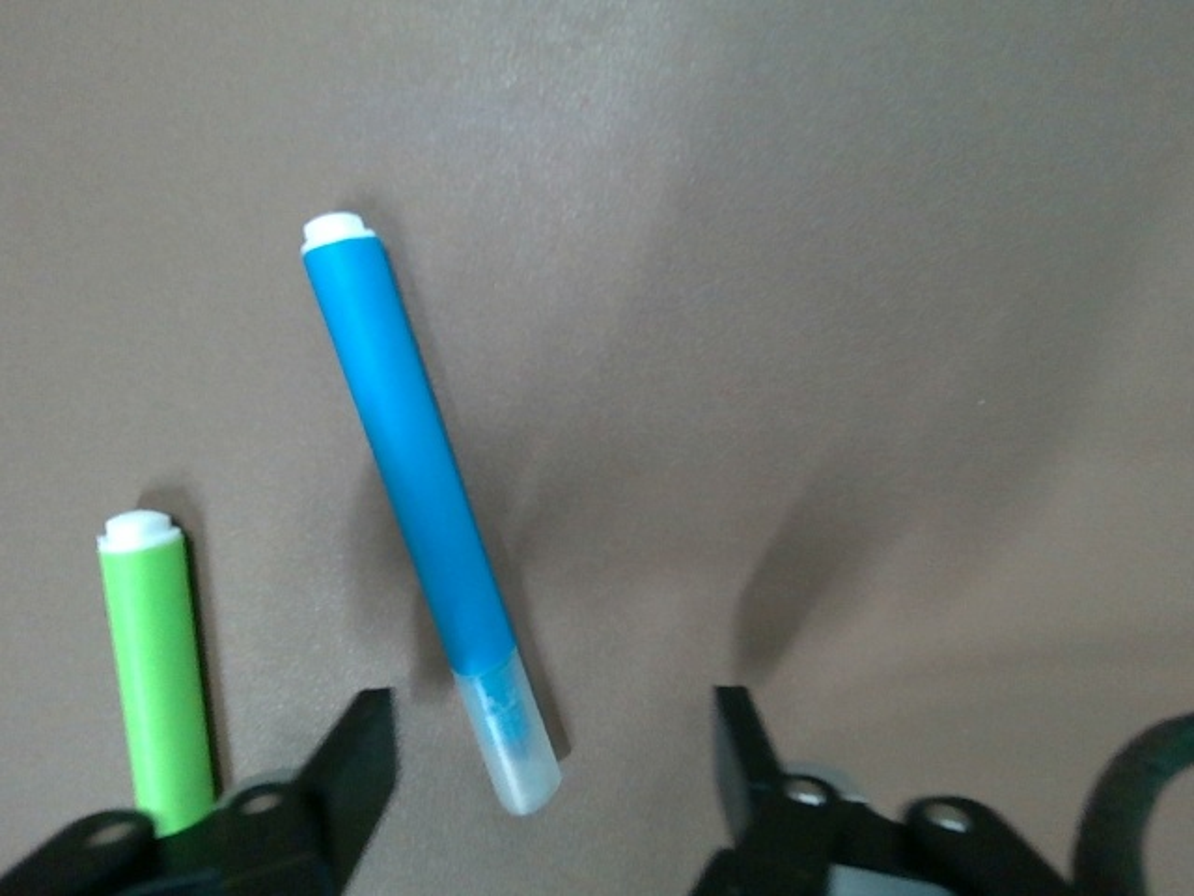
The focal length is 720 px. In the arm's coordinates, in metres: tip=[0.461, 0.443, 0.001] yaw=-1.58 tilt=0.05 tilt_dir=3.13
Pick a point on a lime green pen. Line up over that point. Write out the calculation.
Lime green pen: pixel (142, 546)
Spot straight below the gripper: (554, 704)
Gap right in the image ≈ -0.082 m
Gap up in the image ≈ 0.043 m
Image right, in the arm's axes = (cos(yaw), sin(yaw)) = (cos(-1.58), sin(-1.58)) = (-0.009, -1.000)
Image up, in the arm's axes = (-sin(yaw), cos(yaw)) = (1.000, -0.009)
Move = gap right × image right + gap up × image up = -0.082 × (-0.009, -1.000) + 0.043 × (1.000, -0.009) = (0.044, 0.082) m
New position = tip + move = (0.461, 0.443) + (0.044, 0.082) = (0.505, 0.525) m
Distance to move = √(0.044² + 0.082²) = 0.093 m
Lined up already (within 0.02 m)? 0.093 ≥ 0.02, so no
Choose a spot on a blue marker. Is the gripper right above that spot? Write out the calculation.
Blue marker: pixel (346, 260)
Spot straight below the gripper: (554, 704)
Gap right in the image ≈ -0.037 m
Gap up in the image ≈ 0.099 m
Image right, in the arm's axes = (cos(yaw), sin(yaw)) = (cos(-1.58), sin(-1.58)) = (-0.009, -1.000)
Image up, in the arm's axes = (-sin(yaw), cos(yaw)) = (1.000, -0.009)
Move = gap right × image right + gap up × image up = -0.037 × (-0.009, -1.000) + 0.099 × (1.000, -0.009) = (0.099, 0.036) m
New position = tip + move = (0.461, 0.443) + (0.099, 0.036) = (0.560, 0.479) m
Distance to move = √(0.099² + 0.036²) = 0.105 m
Lined up (within 0.02 m)? 0.105 ≥ 0.02, so no
